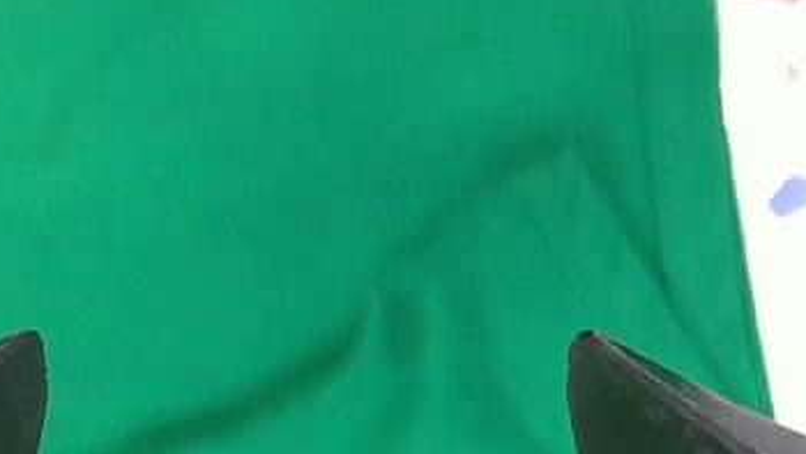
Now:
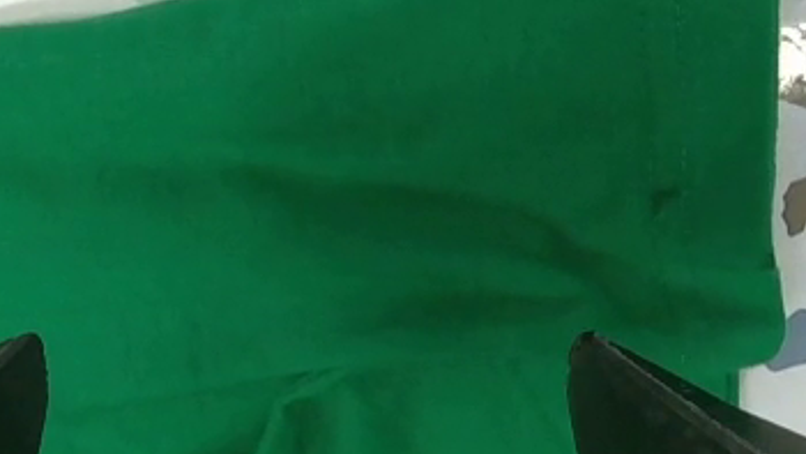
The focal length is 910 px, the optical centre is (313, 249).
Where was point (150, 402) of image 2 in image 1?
[267, 310]
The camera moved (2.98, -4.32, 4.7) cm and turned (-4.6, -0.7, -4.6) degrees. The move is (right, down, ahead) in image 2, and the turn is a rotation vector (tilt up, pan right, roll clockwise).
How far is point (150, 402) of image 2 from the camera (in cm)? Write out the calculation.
Same point in image 1: (267, 310)
Lens distortion: small
Corrected for the turn = (267, 310) rotated by (4.6, 0.7, 4.6) degrees = (276, 233)
Disparity in y = 233 − 402 = -169 px
Pixels from centre = 233 − 249 = -16 px
Depth = (focal length × move down − pixels from centre × move ahead) / disparity = (910 × (-4.32) − (-16) × 4.7) / (-169) = (-3931.2 − (-75.2)) / (-169) = -3856 / (-169) = 22.8 cm
